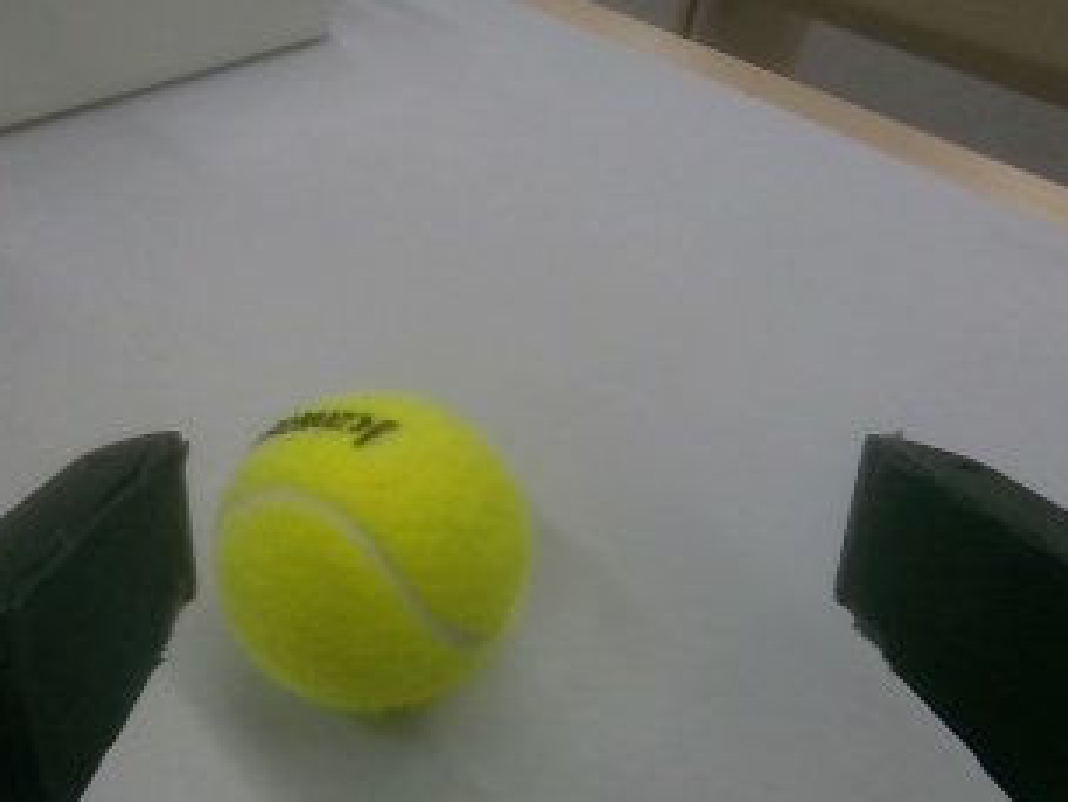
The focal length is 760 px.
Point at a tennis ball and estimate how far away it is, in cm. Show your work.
Pixel: (369, 530)
Edge pixels: (297, 692), (439, 407)
Apparent span = sqrt((439 - 297)^2 + (692 - 407)^2) = 318 px
Actual span ≈ 6.2 cm
Distance from the camera = focal length * actual span / apparent span = 760 * 6.2 / 318 = 14.8 cm
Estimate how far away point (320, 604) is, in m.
0.14
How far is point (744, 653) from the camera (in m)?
0.19
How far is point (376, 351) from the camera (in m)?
0.26
